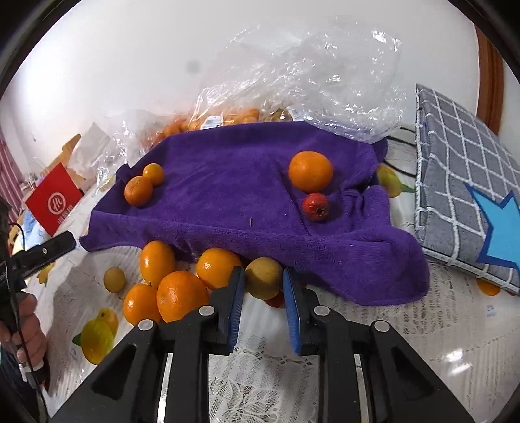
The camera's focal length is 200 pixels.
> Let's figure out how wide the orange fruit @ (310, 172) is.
4.2 cm wide.
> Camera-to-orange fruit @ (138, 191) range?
The camera is 22.1 cm from the orange fruit @ (138, 191).
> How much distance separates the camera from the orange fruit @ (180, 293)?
Somewhere near 11.2 cm.
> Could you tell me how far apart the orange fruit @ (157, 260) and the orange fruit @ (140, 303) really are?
Just about 4.0 cm.
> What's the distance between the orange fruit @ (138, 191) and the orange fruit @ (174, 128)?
roughly 25.8 cm
